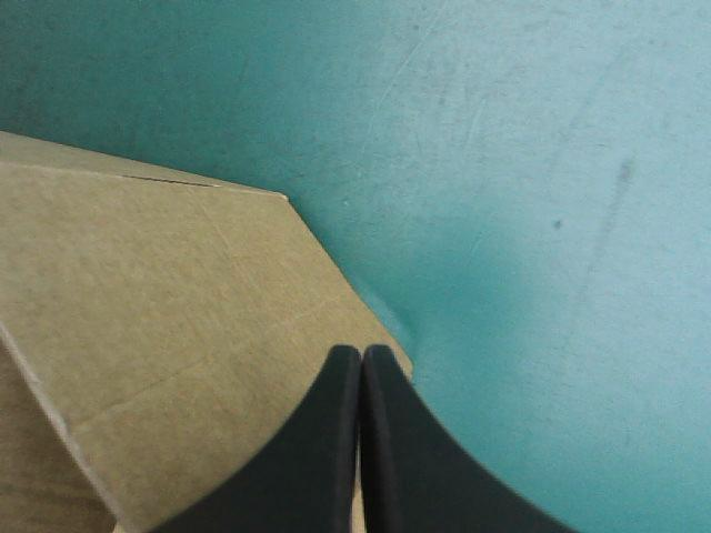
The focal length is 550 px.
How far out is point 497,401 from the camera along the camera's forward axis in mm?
269

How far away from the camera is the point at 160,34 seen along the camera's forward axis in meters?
0.293

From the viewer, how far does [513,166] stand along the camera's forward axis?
261 mm

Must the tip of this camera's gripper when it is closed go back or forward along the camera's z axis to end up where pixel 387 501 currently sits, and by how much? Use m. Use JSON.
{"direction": "back", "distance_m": 0.056}

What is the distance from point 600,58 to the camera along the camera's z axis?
25.2 cm

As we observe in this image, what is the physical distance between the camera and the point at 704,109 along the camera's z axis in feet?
0.803

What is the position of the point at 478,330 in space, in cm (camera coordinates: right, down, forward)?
(6.1, 4.4, 26.9)

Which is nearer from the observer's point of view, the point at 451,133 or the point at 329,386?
the point at 329,386

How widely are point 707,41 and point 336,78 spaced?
168 millimetres

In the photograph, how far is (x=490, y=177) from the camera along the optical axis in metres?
0.264

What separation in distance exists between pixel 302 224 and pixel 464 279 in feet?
0.280

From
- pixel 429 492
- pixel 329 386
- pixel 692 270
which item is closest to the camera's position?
pixel 429 492

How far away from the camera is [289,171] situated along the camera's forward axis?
283mm

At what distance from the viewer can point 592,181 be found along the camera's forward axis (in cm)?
25.5

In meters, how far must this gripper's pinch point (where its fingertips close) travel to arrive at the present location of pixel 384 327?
0.156

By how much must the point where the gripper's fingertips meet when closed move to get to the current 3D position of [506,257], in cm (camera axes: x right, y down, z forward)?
(7.2, -2.4, 14.2)

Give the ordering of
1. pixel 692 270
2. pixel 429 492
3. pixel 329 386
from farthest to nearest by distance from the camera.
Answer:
pixel 692 270, pixel 329 386, pixel 429 492

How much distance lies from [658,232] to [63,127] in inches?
12.18

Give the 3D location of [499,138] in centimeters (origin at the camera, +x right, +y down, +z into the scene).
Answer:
(6.9, -4.9, 26.2)

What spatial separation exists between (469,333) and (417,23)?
0.153 meters

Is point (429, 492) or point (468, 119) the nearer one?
point (429, 492)

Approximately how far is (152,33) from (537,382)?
0.265 metres

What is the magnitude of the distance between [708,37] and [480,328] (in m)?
0.164

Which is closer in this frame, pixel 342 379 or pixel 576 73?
pixel 342 379

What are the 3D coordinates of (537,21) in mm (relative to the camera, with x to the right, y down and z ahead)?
(85, -102, 256)

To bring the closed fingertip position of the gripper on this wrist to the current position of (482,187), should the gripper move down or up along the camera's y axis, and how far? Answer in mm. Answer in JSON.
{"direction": "up", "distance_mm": 58}

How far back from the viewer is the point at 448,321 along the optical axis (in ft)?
0.890
